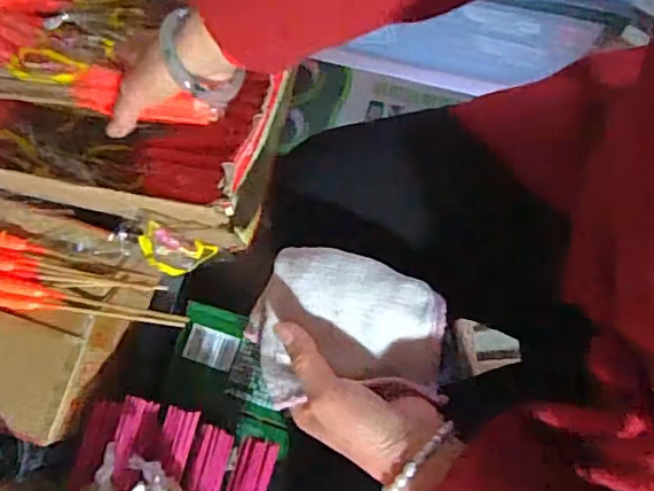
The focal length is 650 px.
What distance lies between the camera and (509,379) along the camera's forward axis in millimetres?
486

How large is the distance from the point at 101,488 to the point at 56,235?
0.206 m

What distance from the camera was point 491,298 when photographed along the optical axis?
1.644 feet

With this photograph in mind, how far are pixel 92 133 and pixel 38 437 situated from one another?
30.8 centimetres

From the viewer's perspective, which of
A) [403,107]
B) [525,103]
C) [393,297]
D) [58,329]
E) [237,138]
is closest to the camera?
[393,297]

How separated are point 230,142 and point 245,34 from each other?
0.788 ft

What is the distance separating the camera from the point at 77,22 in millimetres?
677

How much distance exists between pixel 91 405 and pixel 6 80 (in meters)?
0.292

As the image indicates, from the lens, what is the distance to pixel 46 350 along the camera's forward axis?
0.527 m

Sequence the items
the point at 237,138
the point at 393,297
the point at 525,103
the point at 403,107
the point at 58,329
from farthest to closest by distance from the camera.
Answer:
1. the point at 403,107
2. the point at 237,138
3. the point at 58,329
4. the point at 525,103
5. the point at 393,297

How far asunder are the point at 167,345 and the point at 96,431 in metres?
0.116

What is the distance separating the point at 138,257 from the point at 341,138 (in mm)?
192

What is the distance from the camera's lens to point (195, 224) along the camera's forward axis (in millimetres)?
539

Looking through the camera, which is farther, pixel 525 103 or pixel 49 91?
pixel 49 91

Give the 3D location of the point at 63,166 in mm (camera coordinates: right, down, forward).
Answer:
(-265, -79, 645)

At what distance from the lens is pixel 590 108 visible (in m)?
0.394

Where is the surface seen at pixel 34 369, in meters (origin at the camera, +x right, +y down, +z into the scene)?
(-0.239, 0.102, 0.523)

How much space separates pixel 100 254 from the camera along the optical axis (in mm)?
527

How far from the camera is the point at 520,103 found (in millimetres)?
471

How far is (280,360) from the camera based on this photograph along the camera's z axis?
0.429 meters

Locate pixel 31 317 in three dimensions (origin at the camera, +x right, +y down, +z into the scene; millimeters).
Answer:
(-244, 59, 528)

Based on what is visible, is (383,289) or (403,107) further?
(403,107)
